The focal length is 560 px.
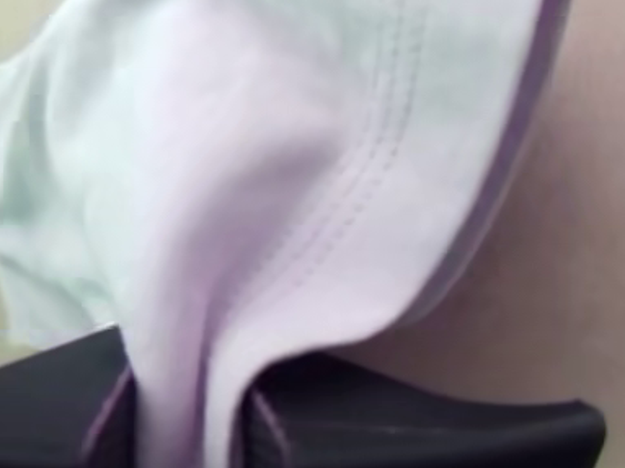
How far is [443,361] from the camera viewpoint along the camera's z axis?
16.2 centimetres

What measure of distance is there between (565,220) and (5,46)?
353 mm

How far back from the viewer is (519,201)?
14.2cm

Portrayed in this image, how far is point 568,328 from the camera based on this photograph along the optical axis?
13.8cm

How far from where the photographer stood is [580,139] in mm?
130

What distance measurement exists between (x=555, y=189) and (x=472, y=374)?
0.188 feet

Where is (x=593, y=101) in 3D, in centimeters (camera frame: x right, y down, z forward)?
(7.2, -3.0, 12.6)

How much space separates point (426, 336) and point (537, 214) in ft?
0.161

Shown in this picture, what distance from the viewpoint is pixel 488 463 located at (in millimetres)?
46

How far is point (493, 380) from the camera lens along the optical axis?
153mm

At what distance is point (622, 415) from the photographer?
129 millimetres

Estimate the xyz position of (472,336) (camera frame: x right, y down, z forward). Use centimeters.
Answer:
(4.7, 3.0, 15.6)

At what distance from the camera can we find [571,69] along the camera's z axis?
128 mm
